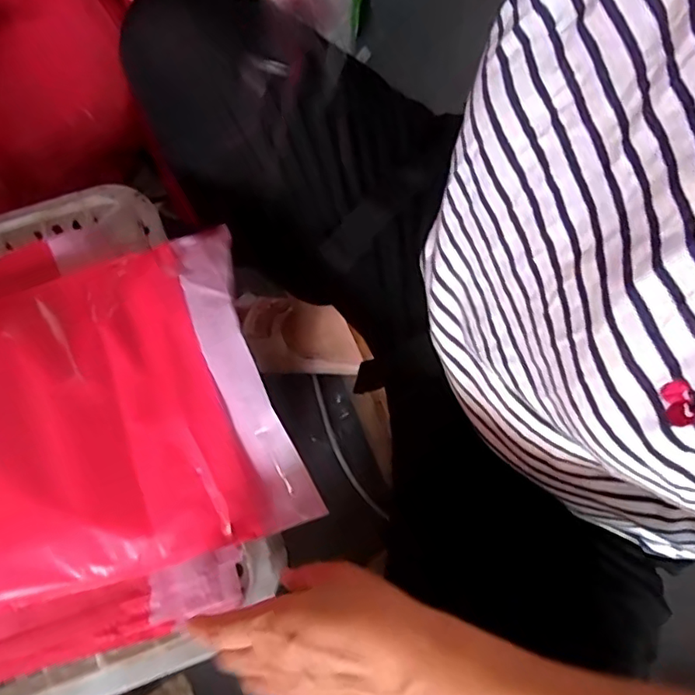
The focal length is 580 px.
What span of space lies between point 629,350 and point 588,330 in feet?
0.072

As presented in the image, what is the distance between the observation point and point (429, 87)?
115.3 centimetres

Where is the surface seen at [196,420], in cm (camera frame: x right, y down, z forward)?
(-10.6, 5.2, 39.1)

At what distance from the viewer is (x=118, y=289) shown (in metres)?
0.423

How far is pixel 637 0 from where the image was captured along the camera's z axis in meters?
0.222

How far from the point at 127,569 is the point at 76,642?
0.082 meters

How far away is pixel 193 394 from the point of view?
15.59 inches

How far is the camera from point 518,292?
292mm

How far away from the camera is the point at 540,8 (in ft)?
0.844

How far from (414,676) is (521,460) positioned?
160mm

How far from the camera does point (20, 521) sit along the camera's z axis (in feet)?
1.142

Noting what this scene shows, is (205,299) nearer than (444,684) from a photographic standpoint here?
No

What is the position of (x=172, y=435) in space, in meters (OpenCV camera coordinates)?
(-0.121, 0.061, 0.383)

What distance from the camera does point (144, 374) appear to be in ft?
1.298

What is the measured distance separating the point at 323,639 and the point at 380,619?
0.033 metres

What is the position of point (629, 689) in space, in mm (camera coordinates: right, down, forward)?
(137, 168, 282)

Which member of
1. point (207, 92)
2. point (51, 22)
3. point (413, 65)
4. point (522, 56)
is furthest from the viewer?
point (413, 65)

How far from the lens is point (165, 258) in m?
0.438

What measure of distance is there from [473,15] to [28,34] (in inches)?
31.54

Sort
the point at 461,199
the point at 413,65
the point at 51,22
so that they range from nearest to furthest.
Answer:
the point at 461,199, the point at 51,22, the point at 413,65

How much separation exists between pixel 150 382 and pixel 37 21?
516 millimetres

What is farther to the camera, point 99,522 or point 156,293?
point 156,293

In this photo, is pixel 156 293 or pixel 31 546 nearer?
pixel 31 546
